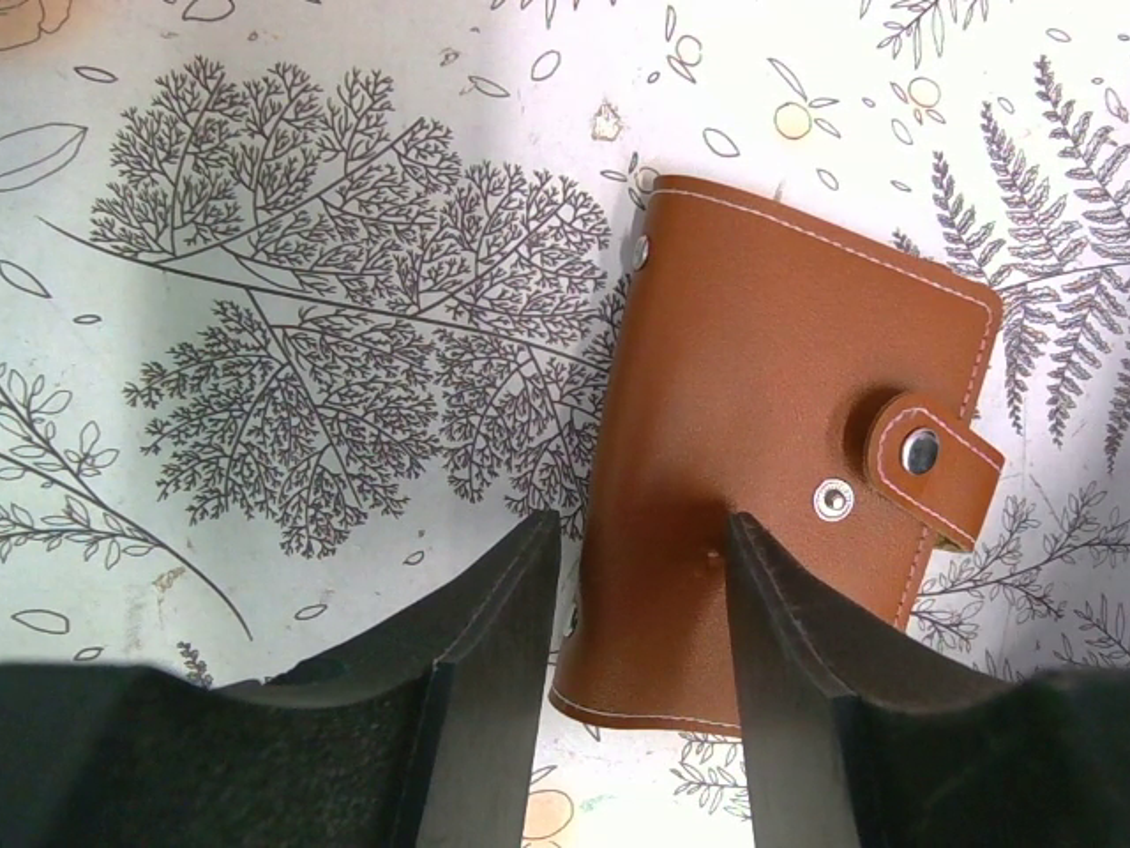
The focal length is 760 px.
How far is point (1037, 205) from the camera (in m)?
0.18
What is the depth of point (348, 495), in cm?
14.4
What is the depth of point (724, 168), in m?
0.16
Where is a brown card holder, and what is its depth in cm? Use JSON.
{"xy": [807, 340], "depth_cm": 15.1}
